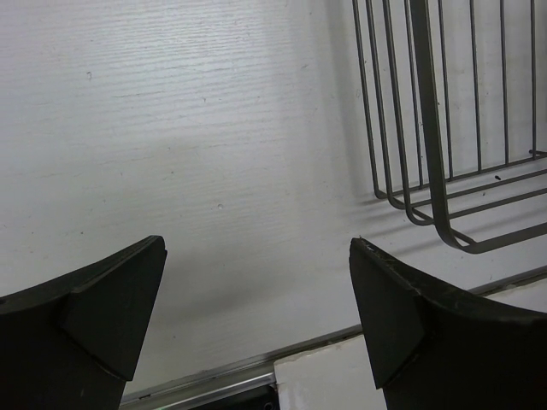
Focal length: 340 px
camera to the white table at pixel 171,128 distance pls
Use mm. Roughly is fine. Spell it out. two hundred thirty-seven millimetres
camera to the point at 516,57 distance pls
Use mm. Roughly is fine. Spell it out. three hundred four millimetres
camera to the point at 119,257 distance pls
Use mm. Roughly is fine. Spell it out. one hundred fourteen millimetres
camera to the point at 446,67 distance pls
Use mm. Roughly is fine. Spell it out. two hundred eighty-seven millimetres
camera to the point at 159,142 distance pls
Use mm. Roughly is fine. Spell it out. two hundred thirty-seven millimetres
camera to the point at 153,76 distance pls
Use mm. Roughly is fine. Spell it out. two hundred twenty-nine millimetres
